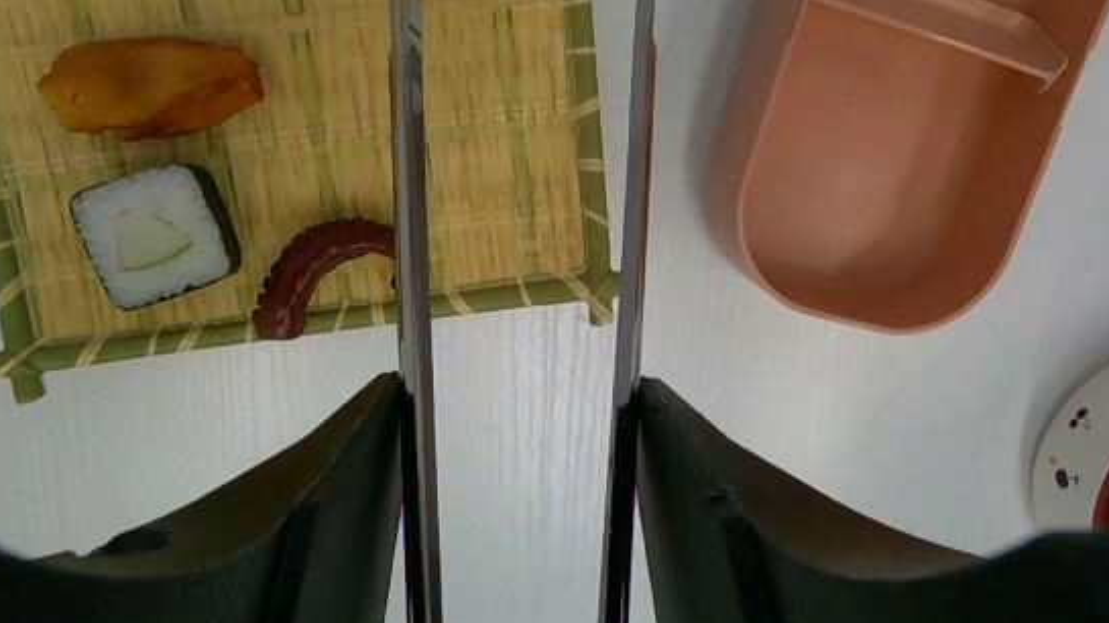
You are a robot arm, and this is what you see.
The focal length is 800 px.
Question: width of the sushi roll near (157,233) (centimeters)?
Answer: About 4.3 cm

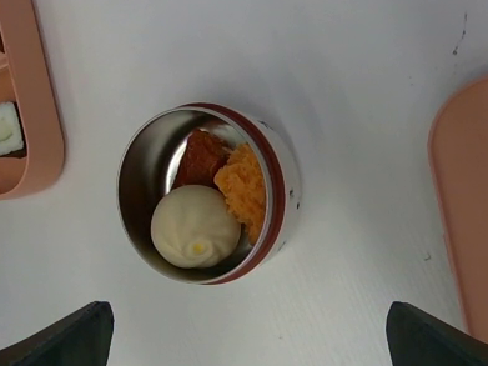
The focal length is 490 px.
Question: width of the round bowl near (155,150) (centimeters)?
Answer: About 12.0 cm

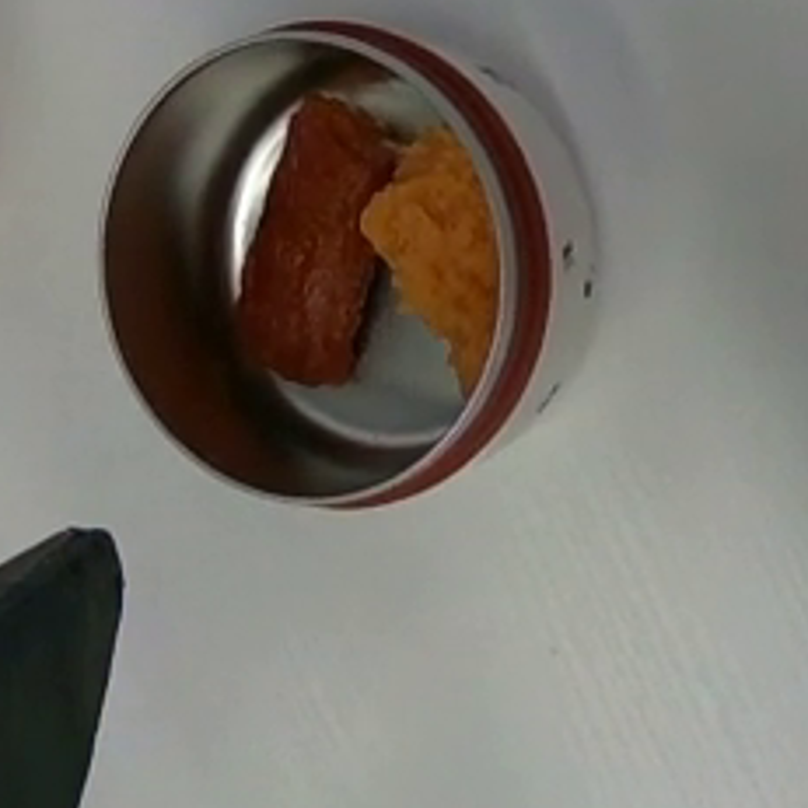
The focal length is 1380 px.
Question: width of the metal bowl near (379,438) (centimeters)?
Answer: About 12.0 cm

